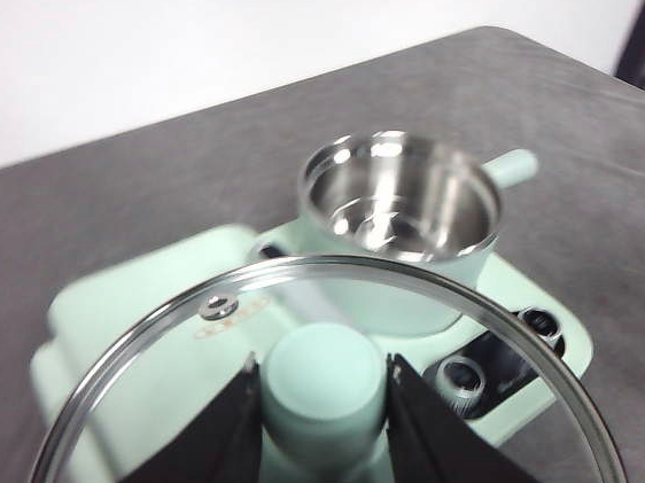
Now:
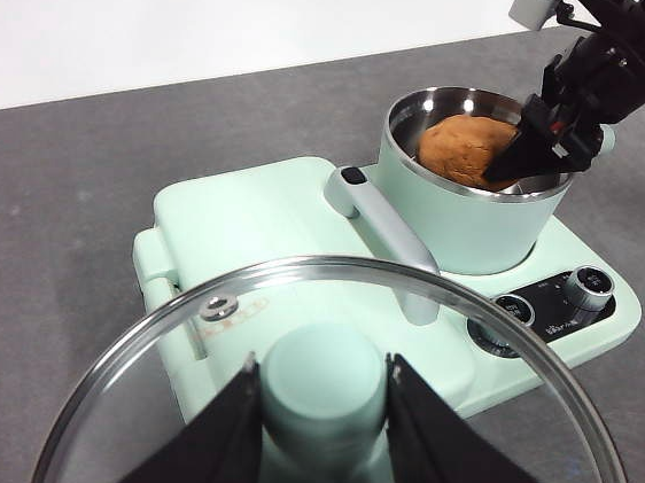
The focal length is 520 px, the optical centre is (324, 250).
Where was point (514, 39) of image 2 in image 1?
[421, 51]
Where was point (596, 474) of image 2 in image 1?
moved
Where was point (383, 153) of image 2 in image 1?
[303, 219]
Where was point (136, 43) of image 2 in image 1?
[16, 112]
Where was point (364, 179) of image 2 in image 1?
[284, 254]
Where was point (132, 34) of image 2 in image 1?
[10, 104]
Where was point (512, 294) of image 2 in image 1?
[458, 352]
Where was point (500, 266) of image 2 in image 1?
[442, 320]
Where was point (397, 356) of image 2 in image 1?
on the gripper
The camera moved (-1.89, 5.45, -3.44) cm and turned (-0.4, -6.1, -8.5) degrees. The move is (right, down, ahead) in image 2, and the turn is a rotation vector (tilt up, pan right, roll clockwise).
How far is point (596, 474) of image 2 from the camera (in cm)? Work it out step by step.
Same point in image 1: it moved, so can't triangulate
Depth by eye ≈ 13.9 cm
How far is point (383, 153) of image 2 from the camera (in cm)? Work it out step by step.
Same point in image 1: (303, 219)
Lens distortion: small
Without the rotation = (303, 219) rotated by (0.4, 6.1, 8.5) degrees = (363, 217)
Shift in y = 217 - 153 = 64 px
Pixels from centre = 217 - 250 = -33 px
Depth = (focal length × move down - pixels from centre × move ahead) / shift = (520 × 5.45 - (-33) × (-3.44)) / 64 = (2834 - 113.52) / 64 = 2720.48 / 64 = 42.5 cm
